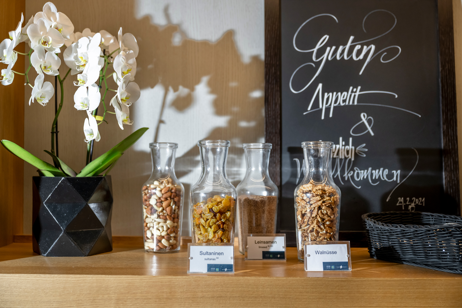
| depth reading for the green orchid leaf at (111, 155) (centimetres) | 83.4 |
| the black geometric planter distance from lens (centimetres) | 80.7 |
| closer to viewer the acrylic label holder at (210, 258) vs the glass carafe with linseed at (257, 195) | acrylic label holder |
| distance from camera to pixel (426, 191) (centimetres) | 91.1 |
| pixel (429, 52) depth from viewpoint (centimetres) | 92.4 |
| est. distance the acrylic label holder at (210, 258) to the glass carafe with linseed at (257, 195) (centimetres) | 18.0 |
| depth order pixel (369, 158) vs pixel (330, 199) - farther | pixel (369, 158) |
